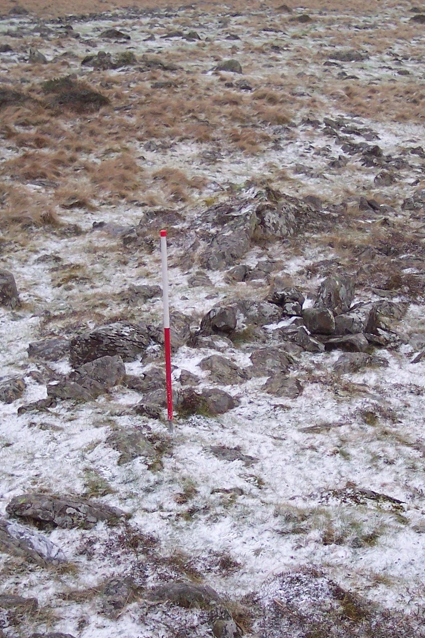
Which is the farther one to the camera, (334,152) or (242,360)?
(334,152)

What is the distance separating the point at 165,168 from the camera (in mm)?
14805

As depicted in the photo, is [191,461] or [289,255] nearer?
[191,461]

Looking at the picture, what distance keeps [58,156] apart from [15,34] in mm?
16484

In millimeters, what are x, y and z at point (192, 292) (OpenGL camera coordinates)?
(-297, 412, -10149)

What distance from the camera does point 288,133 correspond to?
17379mm

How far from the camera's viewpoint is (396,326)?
920cm

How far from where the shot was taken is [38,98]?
19236mm

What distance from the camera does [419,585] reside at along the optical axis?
5.32 m

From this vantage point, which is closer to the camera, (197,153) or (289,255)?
(289,255)

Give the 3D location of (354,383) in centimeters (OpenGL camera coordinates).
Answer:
(175, -79, -799)

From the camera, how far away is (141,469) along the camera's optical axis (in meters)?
6.64

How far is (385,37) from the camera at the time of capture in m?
29.7

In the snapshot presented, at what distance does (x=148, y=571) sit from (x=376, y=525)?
207cm

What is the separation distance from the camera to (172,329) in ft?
29.8

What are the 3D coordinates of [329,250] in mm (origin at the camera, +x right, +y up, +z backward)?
(2065, 1203, -11369)

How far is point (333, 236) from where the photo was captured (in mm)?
11862

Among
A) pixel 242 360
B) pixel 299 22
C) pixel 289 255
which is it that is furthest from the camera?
pixel 299 22

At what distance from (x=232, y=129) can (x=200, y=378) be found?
1103 cm

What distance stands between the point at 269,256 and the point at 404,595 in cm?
673

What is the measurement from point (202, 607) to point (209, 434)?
88.8 inches

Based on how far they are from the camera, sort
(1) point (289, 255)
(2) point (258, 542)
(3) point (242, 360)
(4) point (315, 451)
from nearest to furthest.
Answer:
(2) point (258, 542)
(4) point (315, 451)
(3) point (242, 360)
(1) point (289, 255)

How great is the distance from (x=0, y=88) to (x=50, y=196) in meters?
7.45
